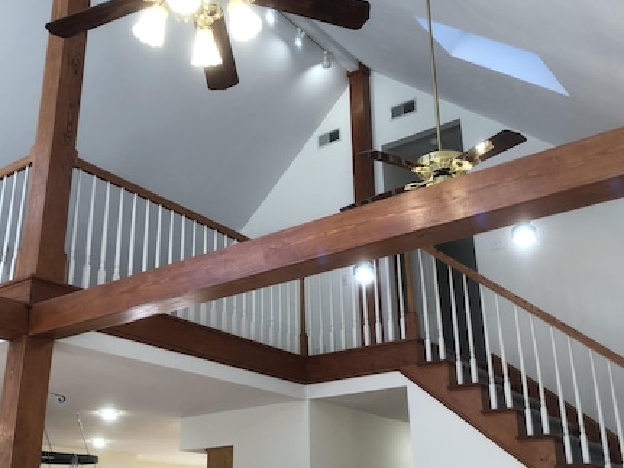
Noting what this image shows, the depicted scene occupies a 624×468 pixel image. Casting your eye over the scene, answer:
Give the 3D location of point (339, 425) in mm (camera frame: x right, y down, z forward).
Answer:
(257, 1795, 6533)

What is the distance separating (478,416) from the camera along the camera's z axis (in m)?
5.17

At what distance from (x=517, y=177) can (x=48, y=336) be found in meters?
3.02

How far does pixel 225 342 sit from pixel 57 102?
2201 mm

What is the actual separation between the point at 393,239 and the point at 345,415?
411 centimetres

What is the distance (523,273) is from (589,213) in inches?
33.0

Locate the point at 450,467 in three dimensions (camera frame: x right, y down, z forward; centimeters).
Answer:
(103, 173, 518)

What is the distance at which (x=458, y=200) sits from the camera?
275cm

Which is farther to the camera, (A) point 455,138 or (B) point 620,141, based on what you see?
(A) point 455,138

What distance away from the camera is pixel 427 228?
2.80 meters

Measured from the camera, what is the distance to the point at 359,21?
3227 mm

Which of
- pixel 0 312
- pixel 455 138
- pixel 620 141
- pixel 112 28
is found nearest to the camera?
pixel 620 141

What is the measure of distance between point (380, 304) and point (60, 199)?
3.37m

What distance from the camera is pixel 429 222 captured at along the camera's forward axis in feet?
9.18

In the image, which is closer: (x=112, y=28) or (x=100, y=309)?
(x=100, y=309)

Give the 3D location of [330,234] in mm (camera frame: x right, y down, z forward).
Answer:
(81, 1, 3056)

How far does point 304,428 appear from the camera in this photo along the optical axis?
622cm

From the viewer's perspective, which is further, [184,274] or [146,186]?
[146,186]

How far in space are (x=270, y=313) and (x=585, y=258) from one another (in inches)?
119

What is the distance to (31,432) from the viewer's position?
13.6 feet

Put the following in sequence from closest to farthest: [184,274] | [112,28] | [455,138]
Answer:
[184,274], [112,28], [455,138]

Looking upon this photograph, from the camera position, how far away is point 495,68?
5707 mm

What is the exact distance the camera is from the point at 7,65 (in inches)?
243
